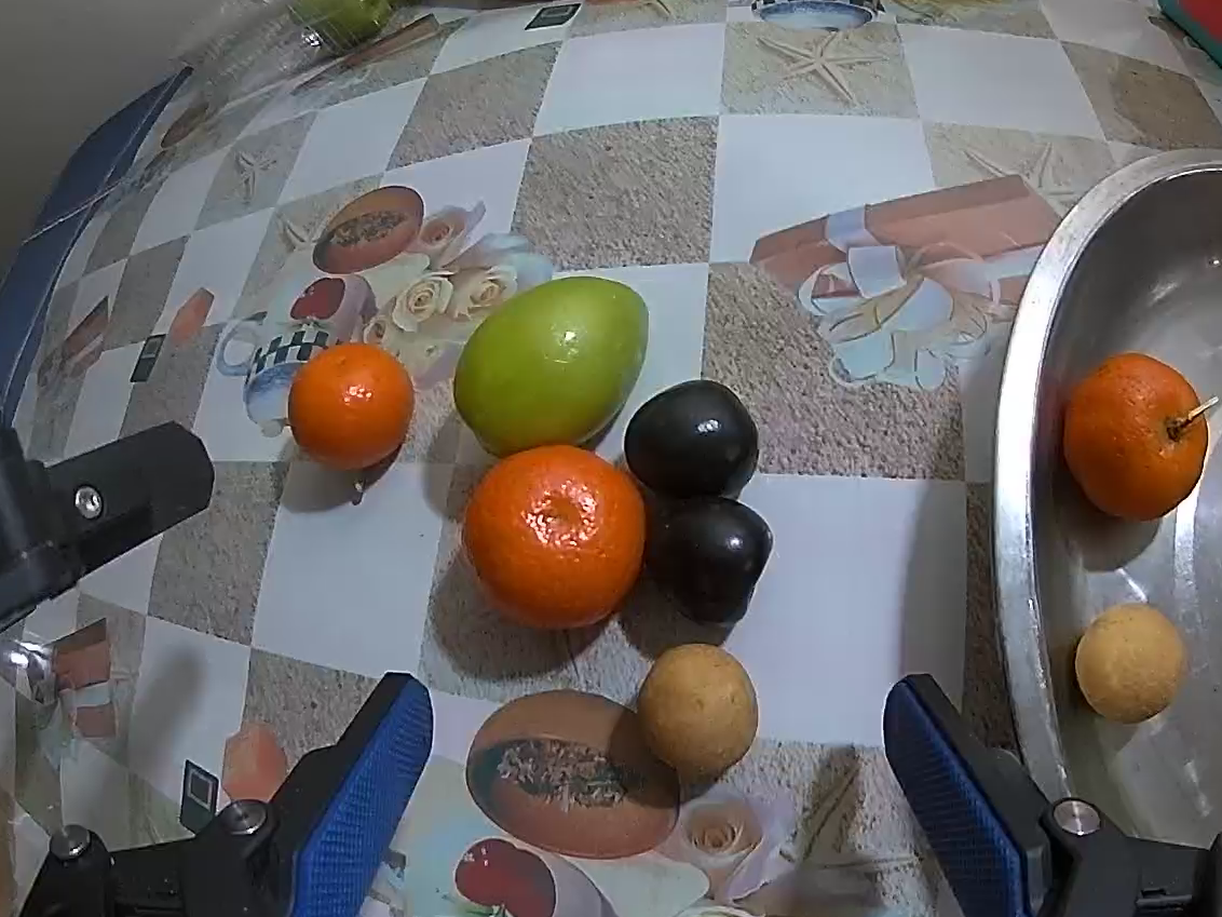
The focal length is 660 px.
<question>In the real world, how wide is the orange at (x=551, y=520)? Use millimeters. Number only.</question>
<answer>38</answer>
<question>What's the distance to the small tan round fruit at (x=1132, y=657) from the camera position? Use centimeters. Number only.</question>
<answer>10.6</answer>
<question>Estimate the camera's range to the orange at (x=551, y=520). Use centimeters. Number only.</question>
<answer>13.2</answer>
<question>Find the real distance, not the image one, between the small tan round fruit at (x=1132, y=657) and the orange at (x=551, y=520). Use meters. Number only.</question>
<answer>0.123</answer>
